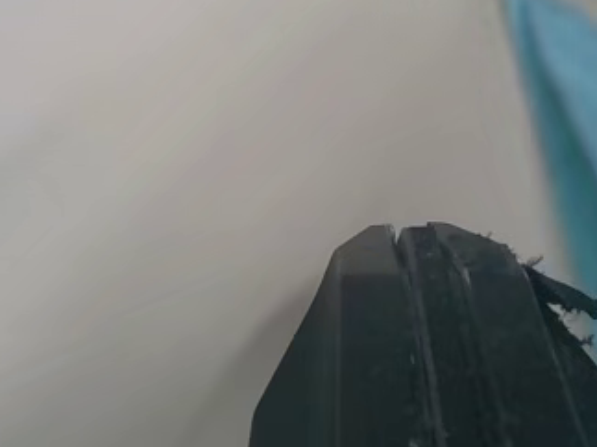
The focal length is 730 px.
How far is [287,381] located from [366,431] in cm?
1.3

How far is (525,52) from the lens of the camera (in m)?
0.143

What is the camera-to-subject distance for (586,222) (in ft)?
0.394

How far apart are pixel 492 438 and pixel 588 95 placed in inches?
3.84

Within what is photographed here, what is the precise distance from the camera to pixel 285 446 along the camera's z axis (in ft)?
0.204

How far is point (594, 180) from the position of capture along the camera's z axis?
0.124m

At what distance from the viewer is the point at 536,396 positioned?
0.061 metres

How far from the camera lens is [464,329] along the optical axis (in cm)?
6.5

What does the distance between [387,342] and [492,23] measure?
0.338 feet

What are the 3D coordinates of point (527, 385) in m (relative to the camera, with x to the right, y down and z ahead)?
(0.020, 0.014, 0.061)

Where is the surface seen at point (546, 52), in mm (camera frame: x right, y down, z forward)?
(50, -35, 143)

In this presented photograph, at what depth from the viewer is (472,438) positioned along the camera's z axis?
0.057m

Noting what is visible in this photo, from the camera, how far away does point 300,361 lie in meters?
0.071

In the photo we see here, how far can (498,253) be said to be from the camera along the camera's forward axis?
7.8 cm

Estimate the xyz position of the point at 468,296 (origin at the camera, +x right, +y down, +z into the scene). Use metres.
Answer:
(0.016, 0.007, 0.069)

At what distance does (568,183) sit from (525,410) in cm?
7.6
